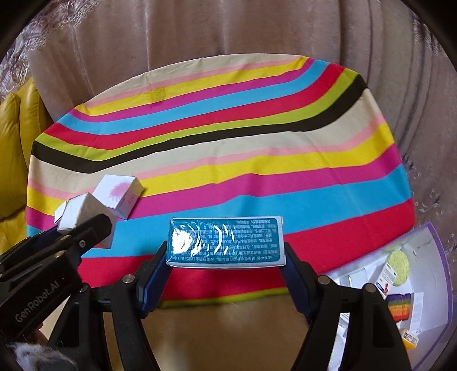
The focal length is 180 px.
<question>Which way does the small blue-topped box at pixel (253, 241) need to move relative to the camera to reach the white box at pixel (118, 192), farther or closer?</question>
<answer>Farther.</answer>
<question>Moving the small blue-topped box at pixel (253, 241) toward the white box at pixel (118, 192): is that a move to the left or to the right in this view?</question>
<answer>Left.</answer>
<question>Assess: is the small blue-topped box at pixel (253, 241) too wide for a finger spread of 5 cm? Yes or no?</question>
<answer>No.</answer>
